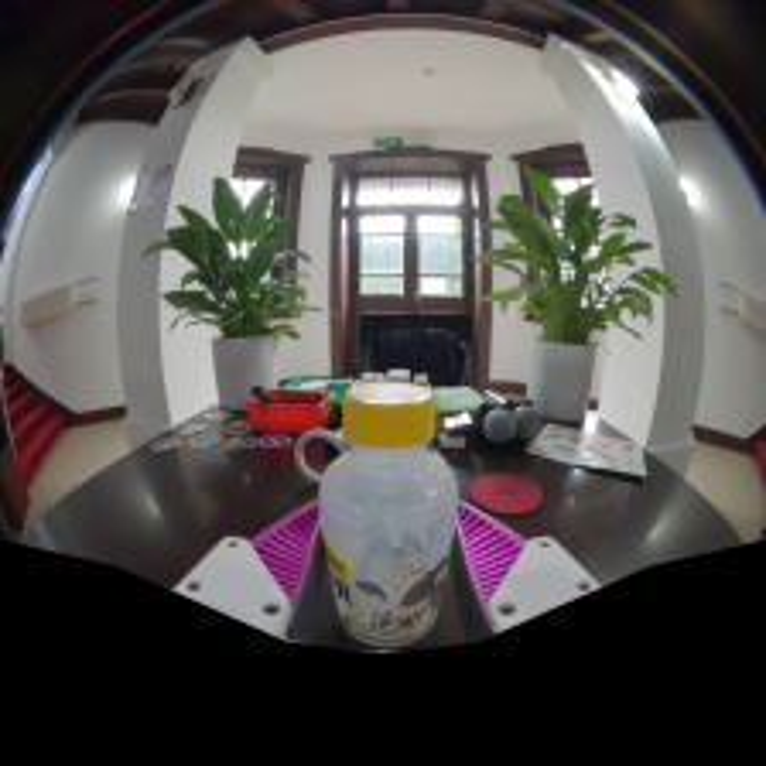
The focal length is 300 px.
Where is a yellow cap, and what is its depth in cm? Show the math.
Position in the image: (391, 415)
Endpoints: (343, 412), (436, 412)
Apparent size = 436 - 343 = 93 px
Physical size ≈ 3.2 cm
Depth = focal length × physical size / apparent size = 300 × 3.2 / 93 = 10.3 cm
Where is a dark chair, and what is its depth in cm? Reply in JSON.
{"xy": [415, 347], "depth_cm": 102.5}
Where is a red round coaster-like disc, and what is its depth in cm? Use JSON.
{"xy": [507, 494], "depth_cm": 31.4}
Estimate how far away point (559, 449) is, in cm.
41.6
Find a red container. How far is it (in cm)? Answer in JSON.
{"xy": [288, 415], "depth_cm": 49.0}
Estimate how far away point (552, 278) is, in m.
0.551
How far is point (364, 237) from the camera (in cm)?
353.9
